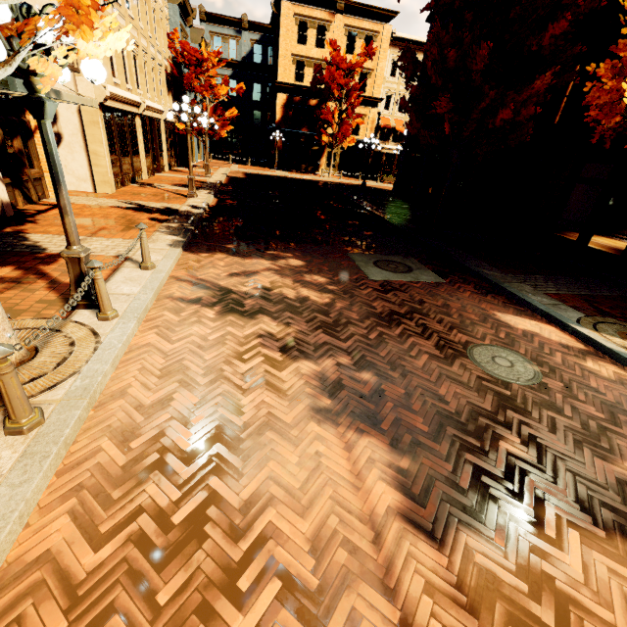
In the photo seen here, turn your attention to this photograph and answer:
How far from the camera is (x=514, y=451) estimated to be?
3350 mm

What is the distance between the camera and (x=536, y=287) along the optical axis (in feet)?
25.9

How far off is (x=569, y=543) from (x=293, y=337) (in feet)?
12.0

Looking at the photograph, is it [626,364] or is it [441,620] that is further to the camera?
[626,364]

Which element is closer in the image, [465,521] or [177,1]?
[465,521]

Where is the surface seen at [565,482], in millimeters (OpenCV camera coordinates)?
(2474, 1657, 3074)

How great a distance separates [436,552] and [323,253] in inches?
296

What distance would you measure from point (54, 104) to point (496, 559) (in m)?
6.31

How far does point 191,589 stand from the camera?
80.3 inches

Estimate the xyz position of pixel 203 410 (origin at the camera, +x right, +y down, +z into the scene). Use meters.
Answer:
(-1.18, 1.05, 3.37)

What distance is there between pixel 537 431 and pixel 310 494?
2.81 meters

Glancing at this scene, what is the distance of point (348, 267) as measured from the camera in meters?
8.07

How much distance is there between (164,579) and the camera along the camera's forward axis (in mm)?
2068

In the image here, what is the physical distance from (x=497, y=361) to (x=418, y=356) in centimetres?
125

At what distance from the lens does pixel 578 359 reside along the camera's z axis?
5246 mm

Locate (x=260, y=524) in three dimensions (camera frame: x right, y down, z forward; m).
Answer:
(-0.41, 1.63, 2.43)

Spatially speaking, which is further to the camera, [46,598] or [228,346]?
[228,346]

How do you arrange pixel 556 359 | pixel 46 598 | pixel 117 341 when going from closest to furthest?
pixel 46 598 < pixel 117 341 < pixel 556 359

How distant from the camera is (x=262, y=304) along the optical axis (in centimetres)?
573

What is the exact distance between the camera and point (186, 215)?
1065cm

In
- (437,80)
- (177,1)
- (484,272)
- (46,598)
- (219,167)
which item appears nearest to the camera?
(46,598)

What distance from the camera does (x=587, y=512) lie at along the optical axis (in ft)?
9.25

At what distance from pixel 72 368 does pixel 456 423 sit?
4.38m
